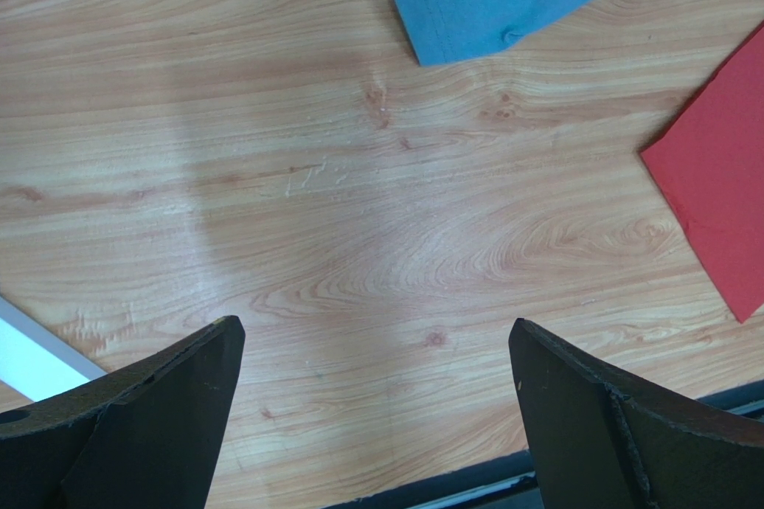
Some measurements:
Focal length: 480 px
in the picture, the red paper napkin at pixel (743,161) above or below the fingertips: above
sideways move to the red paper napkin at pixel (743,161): 297 millimetres right
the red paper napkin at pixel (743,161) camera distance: 387 millimetres
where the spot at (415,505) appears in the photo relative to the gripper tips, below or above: below
